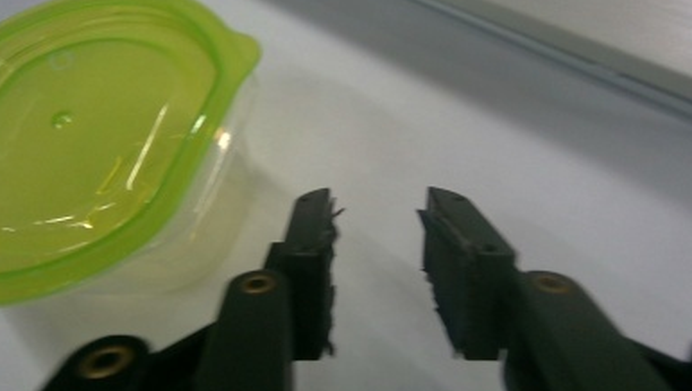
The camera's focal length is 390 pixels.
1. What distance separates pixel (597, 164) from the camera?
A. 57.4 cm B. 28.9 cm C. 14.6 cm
C. 14.6 cm
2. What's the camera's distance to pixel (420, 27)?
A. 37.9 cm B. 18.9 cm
B. 18.9 cm
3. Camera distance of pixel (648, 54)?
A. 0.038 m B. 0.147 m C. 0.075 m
B. 0.147 m
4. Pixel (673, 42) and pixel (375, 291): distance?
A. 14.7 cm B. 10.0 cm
A. 14.7 cm
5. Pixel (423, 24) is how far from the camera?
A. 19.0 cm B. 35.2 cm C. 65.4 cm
A. 19.0 cm
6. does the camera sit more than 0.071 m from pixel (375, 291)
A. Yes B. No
A. Yes
